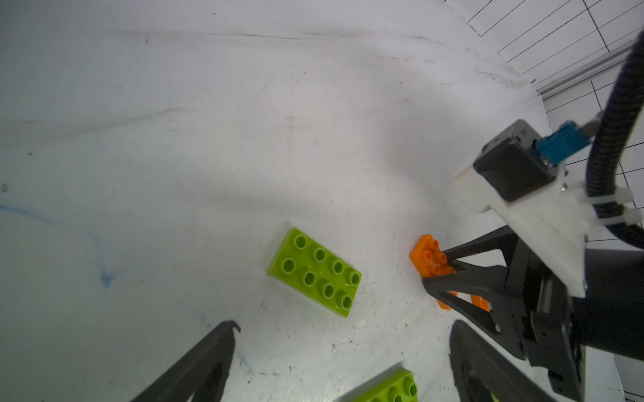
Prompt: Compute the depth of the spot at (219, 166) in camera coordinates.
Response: Measured from the camera, the spot at (219, 166) is 142 mm away.

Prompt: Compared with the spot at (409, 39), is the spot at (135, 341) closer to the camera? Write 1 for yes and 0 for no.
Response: 1

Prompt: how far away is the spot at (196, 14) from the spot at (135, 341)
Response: The estimated distance from the spot at (196, 14) to the spot at (135, 341) is 189 mm.

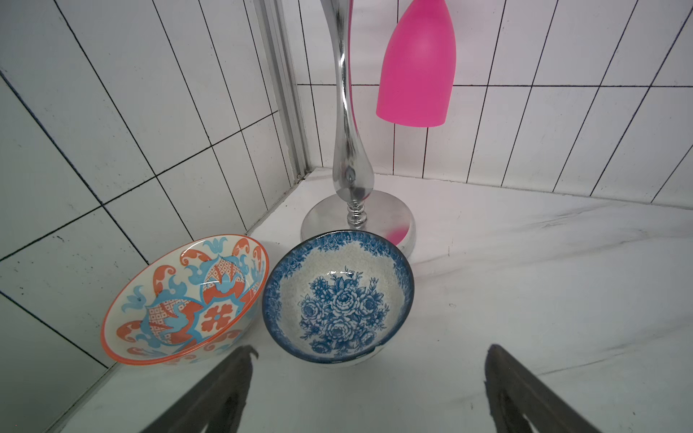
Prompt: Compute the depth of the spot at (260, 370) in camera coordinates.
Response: Measured from the camera, the spot at (260, 370) is 195 mm away.

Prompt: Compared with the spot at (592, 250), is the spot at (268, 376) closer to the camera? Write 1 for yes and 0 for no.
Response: 1

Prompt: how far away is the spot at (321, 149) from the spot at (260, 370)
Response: The estimated distance from the spot at (321, 149) to the spot at (260, 370) is 384 mm.

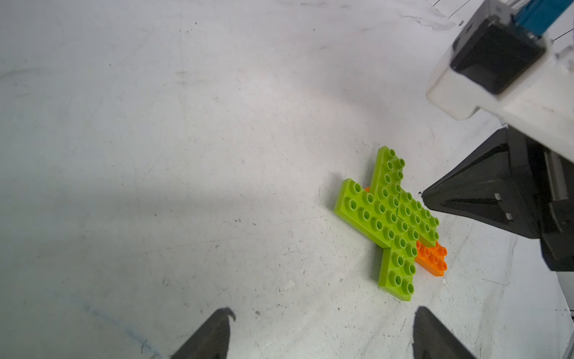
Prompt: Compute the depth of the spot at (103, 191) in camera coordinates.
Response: Measured from the camera, the spot at (103, 191) is 137 mm away.

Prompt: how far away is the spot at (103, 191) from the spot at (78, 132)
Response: The estimated distance from the spot at (103, 191) to the spot at (78, 132) is 32 mm.

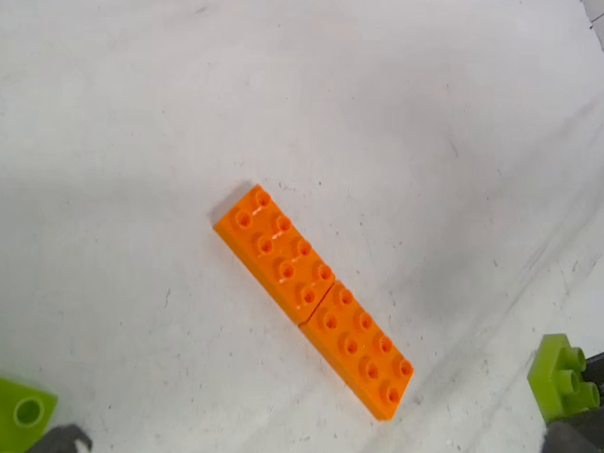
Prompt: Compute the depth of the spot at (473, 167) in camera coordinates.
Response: Measured from the camera, the spot at (473, 167) is 379 mm away.

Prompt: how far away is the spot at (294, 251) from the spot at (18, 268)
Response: The estimated distance from the spot at (294, 251) to the spot at (18, 268) is 123 mm.

